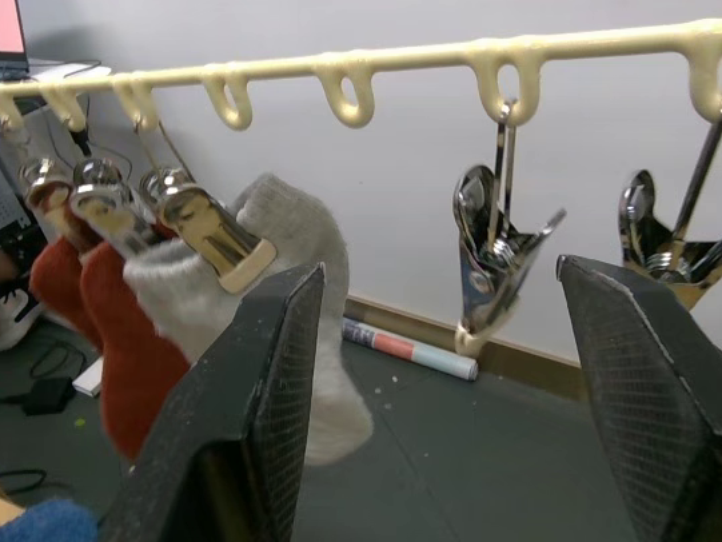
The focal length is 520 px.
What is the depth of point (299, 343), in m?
0.08
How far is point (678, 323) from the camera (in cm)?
7.3
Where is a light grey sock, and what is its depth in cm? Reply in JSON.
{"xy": [180, 295], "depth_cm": 19.1}
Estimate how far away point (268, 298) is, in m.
0.08
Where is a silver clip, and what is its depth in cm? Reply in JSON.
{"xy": [184, 207], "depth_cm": 17.4}
